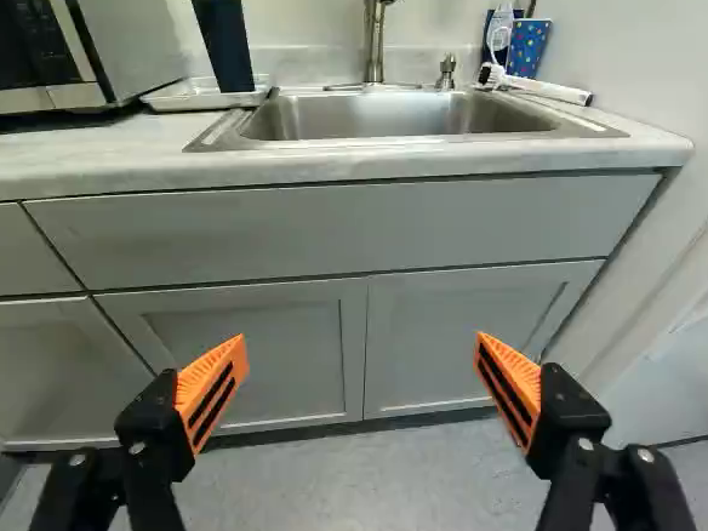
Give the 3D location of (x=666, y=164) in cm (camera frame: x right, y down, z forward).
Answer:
(47.7, -15.5, 43.0)

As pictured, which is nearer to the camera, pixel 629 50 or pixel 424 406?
pixel 629 50

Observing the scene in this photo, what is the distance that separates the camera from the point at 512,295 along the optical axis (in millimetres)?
599

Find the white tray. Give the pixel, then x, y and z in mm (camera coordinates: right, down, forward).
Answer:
[190, 100], at (-306, -311, 562)

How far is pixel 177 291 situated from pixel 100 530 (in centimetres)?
43.5

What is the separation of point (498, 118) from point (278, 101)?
519mm

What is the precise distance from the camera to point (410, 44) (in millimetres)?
819

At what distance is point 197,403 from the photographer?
0.414 ft

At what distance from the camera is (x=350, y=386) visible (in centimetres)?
76.5

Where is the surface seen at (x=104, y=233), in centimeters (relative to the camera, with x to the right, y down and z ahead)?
(-33.8, -4.3, 40.0)

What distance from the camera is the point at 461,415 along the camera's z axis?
93.1cm

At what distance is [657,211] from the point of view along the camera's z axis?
19.48 inches

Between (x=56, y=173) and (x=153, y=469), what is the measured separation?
0.429 metres

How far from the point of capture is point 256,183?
1.254 ft

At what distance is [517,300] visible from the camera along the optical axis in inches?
24.09

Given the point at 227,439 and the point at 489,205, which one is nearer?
the point at 489,205

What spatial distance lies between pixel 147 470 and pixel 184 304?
0.460 meters
